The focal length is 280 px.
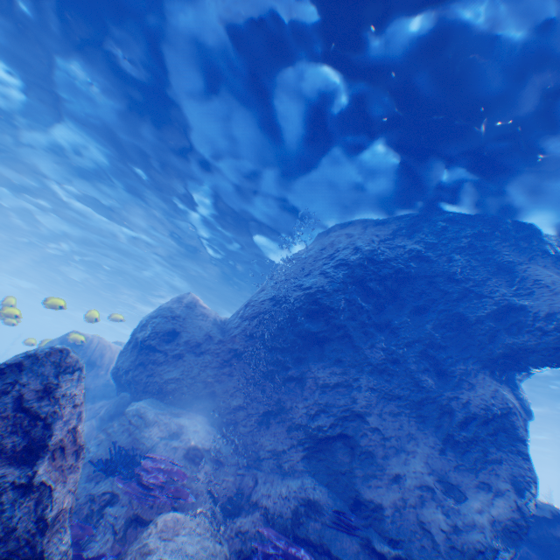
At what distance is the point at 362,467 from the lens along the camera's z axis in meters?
6.77

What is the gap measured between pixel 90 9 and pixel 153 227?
30.9 ft

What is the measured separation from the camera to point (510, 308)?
7863 millimetres

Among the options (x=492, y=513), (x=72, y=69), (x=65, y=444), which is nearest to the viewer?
(x=65, y=444)

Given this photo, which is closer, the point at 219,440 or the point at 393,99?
the point at 393,99

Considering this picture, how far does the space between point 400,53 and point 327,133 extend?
2473 millimetres

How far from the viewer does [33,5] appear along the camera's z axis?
7395 mm

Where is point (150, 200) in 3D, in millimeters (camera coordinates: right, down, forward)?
(-6169, -3785, 13383)

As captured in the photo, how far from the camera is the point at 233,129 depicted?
895 centimetres

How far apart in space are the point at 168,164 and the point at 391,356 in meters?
10.6

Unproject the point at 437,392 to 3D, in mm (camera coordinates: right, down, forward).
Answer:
(4319, 3092, 7699)

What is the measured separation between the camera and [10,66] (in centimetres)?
918

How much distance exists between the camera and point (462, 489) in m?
6.18

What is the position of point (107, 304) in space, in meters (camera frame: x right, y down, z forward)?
(-20.85, 3.01, 33.78)

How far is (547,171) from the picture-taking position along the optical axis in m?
7.46

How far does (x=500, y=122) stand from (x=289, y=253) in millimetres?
9070

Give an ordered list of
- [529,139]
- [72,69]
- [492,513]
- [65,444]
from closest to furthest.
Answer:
[65,444] < [492,513] < [529,139] < [72,69]

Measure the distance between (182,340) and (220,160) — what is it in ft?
21.2

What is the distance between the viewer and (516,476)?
612 cm

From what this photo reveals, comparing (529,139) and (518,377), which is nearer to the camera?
(529,139)

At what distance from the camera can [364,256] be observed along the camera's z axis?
29.7ft

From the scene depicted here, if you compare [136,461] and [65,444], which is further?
[136,461]

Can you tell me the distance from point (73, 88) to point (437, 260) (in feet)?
43.0
